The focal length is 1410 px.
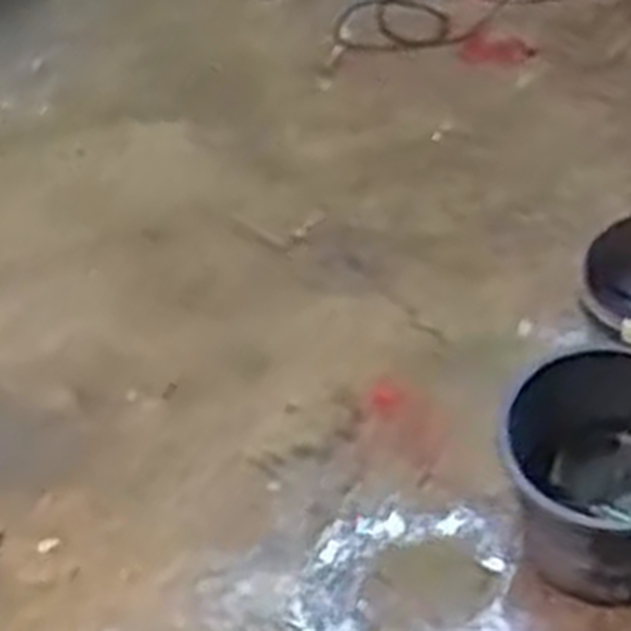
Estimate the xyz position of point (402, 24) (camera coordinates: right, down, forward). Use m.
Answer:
(0.161, -0.537, 2.571)

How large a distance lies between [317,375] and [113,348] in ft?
1.09

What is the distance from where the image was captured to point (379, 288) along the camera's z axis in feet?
7.13

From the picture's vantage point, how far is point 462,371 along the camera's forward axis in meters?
1.92

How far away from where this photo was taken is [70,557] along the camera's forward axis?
193.4 cm

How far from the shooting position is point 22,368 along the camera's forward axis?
7.358ft

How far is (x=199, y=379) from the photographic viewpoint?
2.10 meters

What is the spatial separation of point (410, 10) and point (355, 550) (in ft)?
3.69

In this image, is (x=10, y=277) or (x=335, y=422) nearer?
(x=335, y=422)

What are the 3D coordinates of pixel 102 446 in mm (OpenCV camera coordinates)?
(-302, 185, 2013)

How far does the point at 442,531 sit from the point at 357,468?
0.15 m

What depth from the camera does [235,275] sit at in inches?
87.91

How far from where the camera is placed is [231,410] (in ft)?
6.80

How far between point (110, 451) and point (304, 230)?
0.50 m

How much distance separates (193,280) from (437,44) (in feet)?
2.31

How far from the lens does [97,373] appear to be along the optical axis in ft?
7.28

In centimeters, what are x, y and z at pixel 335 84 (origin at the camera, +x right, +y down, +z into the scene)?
(3.7, -42.6, 258.0)

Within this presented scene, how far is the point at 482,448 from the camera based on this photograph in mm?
1924

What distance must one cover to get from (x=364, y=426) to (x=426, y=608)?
0.29m
